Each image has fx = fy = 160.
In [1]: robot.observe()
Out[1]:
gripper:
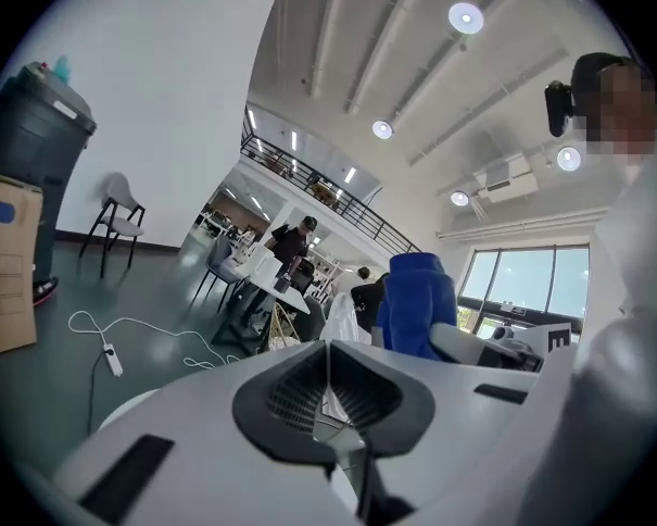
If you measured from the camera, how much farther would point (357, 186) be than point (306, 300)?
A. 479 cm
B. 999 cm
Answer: A
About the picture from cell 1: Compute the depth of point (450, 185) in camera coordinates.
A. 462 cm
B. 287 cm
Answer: A
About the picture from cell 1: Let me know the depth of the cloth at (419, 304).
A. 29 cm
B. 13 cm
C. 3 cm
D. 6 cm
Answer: B
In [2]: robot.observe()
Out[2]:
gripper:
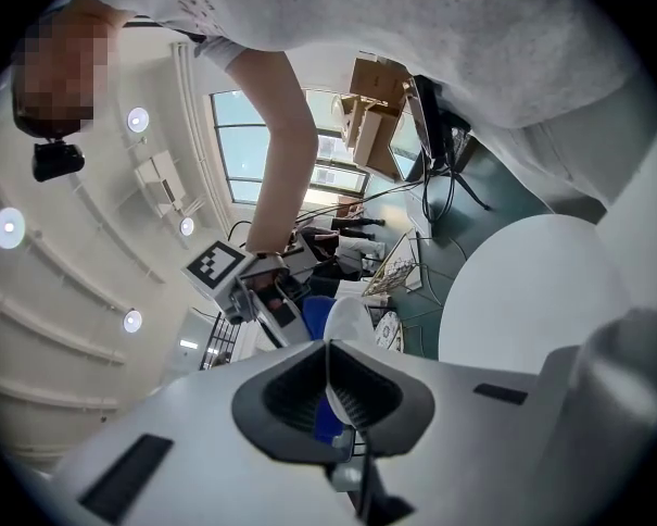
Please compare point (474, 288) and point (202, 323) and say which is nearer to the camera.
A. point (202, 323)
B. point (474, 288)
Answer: B
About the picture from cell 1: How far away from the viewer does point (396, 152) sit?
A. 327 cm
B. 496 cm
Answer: B
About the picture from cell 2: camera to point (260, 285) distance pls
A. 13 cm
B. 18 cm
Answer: B
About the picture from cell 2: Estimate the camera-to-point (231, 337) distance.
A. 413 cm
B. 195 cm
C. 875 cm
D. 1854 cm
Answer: A
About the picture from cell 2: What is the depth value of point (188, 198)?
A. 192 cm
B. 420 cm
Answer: B
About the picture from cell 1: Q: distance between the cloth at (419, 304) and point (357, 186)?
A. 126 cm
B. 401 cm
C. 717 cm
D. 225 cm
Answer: C
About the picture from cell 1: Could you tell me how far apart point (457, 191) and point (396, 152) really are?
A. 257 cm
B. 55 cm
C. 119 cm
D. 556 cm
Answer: A
